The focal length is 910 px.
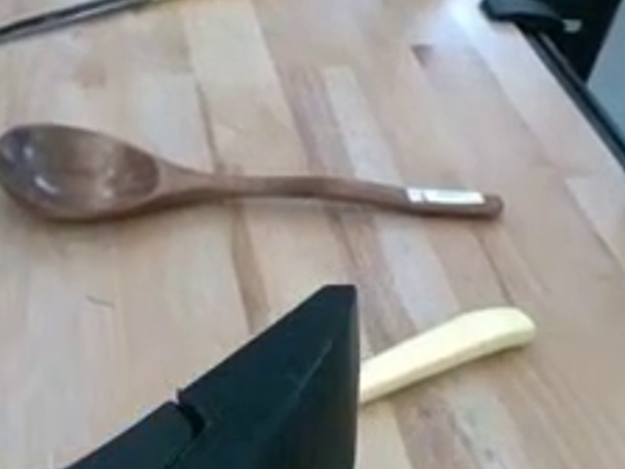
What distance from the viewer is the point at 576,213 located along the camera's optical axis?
45.4 cm

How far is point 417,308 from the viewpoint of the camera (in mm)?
387

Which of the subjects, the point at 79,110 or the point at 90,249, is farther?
the point at 79,110

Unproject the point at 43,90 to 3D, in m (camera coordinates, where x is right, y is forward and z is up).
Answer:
(-0.133, 0.465, 0.073)

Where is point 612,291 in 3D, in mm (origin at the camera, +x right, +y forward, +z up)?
(141, 414, -27)

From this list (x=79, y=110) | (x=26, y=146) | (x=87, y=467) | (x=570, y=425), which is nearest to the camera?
(x=87, y=467)

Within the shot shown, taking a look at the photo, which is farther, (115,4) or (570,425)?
(115,4)

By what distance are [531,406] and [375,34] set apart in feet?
0.95

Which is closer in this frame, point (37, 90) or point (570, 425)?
point (570, 425)

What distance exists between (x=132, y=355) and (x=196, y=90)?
184 mm

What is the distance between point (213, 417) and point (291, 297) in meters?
0.31

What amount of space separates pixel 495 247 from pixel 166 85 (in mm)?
195

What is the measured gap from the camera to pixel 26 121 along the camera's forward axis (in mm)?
445

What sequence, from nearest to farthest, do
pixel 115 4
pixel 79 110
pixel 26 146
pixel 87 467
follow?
pixel 87 467 → pixel 26 146 → pixel 79 110 → pixel 115 4

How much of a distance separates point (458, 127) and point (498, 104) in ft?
0.14

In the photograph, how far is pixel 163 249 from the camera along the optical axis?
393mm

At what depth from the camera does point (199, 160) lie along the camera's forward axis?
1.453 ft

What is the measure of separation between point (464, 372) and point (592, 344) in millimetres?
65

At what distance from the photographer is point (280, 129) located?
47.1cm

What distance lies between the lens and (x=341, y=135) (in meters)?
0.47

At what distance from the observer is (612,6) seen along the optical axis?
861 millimetres

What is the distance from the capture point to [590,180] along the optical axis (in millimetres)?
481

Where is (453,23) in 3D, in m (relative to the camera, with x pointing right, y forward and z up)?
(0.096, 0.597, 0.143)
